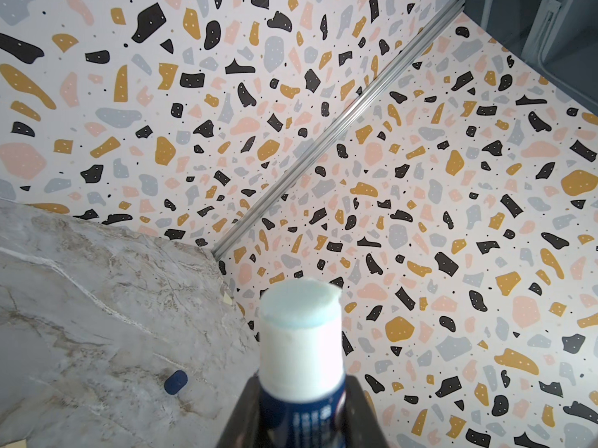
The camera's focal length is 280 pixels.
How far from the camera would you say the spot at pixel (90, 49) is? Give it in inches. The camera is 16.2in from the spot at pixel (90, 49).
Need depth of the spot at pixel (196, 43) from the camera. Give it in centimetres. The camera is 48.2cm from the spot at pixel (196, 43).
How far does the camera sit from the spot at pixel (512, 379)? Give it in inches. The spot at pixel (512, 379) sits about 21.7in away.
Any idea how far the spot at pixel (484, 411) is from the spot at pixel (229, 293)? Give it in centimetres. Roughly 64.3cm.
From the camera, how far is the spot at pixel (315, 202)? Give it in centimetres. Close to 81.0cm.
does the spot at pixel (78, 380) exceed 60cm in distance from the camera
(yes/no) No.
